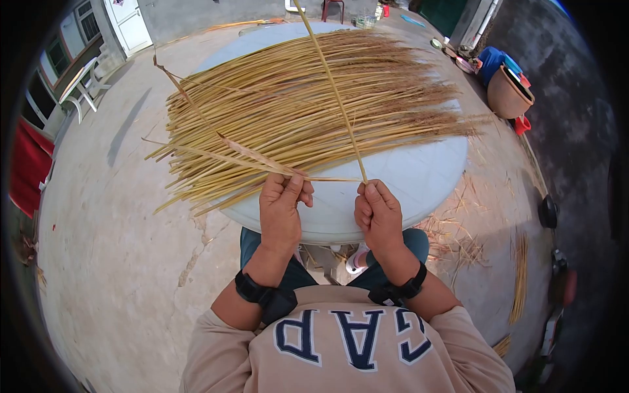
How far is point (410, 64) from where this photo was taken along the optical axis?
0.526 m

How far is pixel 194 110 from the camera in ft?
1.264

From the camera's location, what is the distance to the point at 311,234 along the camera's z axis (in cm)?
34.2

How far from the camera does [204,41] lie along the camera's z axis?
1545mm

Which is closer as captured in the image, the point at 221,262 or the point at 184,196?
the point at 184,196

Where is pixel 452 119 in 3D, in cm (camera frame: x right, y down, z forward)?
(38.4, -21.1, 44.2)

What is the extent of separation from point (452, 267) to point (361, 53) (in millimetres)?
1242

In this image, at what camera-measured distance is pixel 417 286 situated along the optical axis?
0.921ft

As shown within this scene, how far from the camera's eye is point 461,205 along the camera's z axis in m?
1.148

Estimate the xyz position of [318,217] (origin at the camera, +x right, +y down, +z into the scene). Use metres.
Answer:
(0.005, 0.040, 0.348)

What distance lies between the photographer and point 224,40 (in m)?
1.547

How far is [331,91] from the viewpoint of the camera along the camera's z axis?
1.427ft

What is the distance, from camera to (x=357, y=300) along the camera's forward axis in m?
0.362

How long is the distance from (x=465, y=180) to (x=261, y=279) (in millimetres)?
1567

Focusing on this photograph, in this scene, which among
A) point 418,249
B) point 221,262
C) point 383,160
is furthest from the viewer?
point 221,262

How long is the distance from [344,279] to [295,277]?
54.7 centimetres

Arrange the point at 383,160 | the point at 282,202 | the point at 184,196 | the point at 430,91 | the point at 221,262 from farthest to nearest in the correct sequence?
1. the point at 221,262
2. the point at 430,91
3. the point at 383,160
4. the point at 184,196
5. the point at 282,202

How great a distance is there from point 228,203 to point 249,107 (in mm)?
227

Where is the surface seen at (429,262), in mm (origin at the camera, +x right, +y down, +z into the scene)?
(682, 412, 1015)

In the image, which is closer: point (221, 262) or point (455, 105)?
point (455, 105)

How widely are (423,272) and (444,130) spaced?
35.8cm

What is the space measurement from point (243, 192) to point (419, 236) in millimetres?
554
